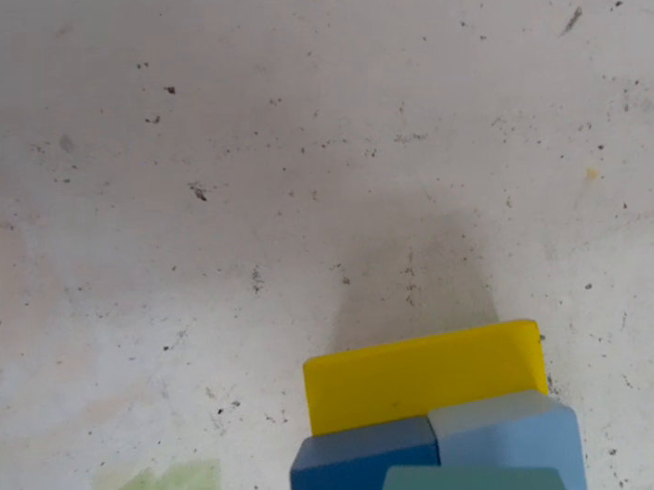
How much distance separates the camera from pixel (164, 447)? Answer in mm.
204 mm.
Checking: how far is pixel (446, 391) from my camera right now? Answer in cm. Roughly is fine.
15 cm.
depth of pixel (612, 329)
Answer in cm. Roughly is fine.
20 cm.
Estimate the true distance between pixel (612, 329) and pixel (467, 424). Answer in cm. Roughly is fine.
9 cm.
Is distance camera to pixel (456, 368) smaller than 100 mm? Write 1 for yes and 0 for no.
0
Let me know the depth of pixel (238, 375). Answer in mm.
204 mm.
